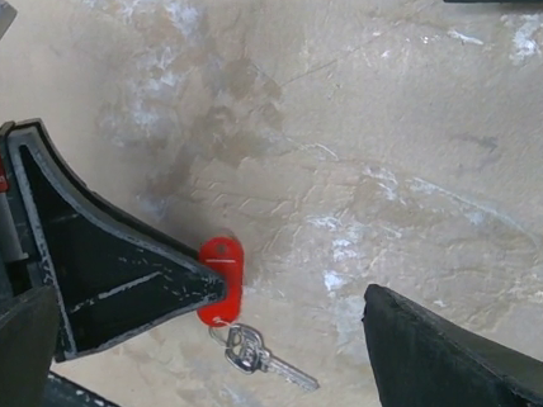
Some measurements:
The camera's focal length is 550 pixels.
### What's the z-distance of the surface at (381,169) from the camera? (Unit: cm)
around 23.3 centimetres

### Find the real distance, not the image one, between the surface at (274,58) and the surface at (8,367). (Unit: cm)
around 18.3 centimetres

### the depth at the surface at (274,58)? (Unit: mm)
around 250 millimetres

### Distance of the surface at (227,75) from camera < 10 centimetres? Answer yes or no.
no

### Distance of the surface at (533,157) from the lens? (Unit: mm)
around 203 millimetres

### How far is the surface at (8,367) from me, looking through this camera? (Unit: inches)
around 4.1 inches

